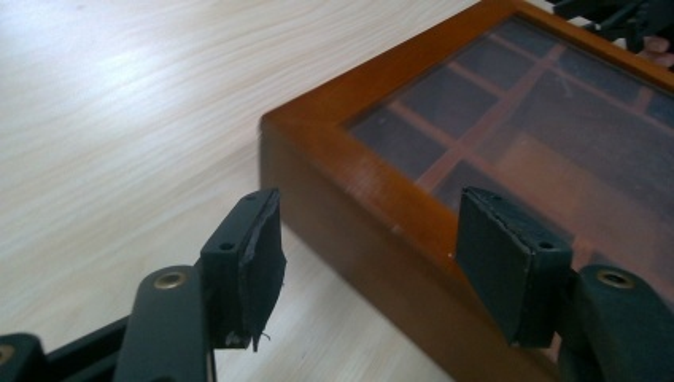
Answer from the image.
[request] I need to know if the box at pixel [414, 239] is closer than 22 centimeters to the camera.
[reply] yes
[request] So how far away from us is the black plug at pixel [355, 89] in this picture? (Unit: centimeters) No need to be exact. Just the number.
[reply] not in this picture
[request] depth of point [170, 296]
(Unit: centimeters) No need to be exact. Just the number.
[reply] 6
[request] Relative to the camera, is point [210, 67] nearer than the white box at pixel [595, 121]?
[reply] no white box in this image
